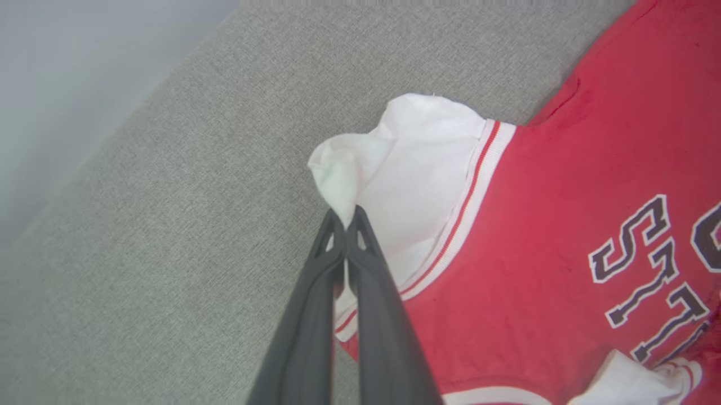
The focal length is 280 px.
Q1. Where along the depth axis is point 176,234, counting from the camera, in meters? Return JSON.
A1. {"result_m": 0.188}

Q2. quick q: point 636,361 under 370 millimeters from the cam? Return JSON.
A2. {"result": true}

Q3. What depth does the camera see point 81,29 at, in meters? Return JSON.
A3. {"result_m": 0.258}

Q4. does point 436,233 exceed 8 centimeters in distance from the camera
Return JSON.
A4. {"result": true}

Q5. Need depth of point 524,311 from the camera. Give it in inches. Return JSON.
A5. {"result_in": 6.8}

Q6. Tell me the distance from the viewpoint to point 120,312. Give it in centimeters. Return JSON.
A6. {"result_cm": 18.2}

